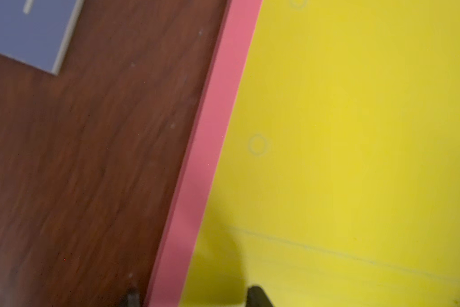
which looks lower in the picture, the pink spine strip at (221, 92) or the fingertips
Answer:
the fingertips
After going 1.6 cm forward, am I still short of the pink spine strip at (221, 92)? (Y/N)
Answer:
Y
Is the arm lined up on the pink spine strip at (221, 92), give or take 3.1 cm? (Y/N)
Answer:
N
